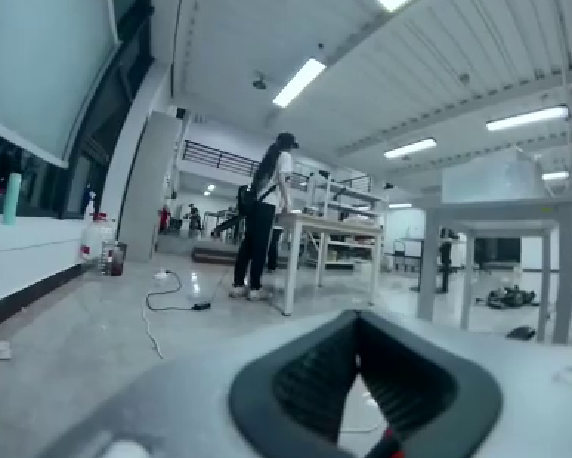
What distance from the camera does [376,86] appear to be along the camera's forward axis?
249.6 cm

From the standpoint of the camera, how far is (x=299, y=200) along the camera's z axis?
5407 millimetres

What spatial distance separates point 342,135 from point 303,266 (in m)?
2.687

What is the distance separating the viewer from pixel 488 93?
5.979 ft

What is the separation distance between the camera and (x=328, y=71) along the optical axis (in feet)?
7.496

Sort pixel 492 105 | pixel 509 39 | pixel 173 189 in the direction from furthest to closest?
pixel 173 189
pixel 492 105
pixel 509 39

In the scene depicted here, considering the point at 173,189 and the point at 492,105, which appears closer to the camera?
the point at 492,105

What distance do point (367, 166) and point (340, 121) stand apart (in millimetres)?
1434

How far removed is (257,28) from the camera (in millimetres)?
1996

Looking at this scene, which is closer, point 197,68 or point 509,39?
point 509,39

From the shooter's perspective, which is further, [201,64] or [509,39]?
[201,64]

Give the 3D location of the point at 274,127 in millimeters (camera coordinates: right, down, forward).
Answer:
(-305, -2036, 4331)

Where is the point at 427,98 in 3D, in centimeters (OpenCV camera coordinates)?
(191.7, -185.4, 237.6)

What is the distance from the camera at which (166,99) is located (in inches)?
122.68

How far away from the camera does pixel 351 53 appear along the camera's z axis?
1.908m

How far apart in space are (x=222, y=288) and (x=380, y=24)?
2.878m

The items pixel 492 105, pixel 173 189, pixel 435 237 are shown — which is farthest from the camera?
pixel 173 189

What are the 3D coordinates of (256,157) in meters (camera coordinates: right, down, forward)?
(-0.761, -1.721, 5.371)

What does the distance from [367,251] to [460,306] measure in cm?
300.2

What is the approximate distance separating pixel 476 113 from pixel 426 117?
2.695 ft

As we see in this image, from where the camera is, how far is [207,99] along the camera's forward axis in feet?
12.071

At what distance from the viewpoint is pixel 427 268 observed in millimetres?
731

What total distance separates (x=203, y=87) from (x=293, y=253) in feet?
11.056
